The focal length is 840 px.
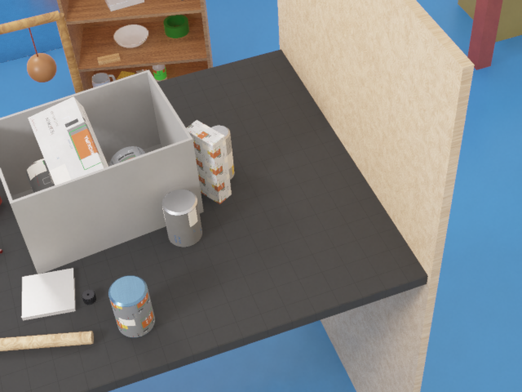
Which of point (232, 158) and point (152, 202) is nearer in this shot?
point (152, 202)

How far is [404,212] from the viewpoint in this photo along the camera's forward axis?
68.57 inches

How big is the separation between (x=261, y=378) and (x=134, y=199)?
41.42 inches

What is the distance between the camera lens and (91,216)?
5.664 feet

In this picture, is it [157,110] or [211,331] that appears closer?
[211,331]

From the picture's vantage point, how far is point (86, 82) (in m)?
3.498

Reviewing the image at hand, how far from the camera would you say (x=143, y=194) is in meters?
1.751

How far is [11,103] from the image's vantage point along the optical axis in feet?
11.789

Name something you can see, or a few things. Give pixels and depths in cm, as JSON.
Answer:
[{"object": "box", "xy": [211, 162], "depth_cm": 179.4}, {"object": "can", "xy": [182, 217], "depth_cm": 172.7}]

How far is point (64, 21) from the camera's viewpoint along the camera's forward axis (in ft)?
6.064

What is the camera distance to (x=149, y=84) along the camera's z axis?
1.894 meters

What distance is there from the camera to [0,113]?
3552 millimetres

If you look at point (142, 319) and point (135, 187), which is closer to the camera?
point (142, 319)

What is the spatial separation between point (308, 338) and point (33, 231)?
48.95 inches

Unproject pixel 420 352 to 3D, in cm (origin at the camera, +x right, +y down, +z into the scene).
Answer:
(36.2, 35.5, 190.4)

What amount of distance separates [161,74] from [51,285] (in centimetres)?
197.9

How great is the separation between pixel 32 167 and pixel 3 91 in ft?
6.658

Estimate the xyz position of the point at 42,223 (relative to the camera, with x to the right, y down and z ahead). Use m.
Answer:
(-0.438, 0.055, 1.678)
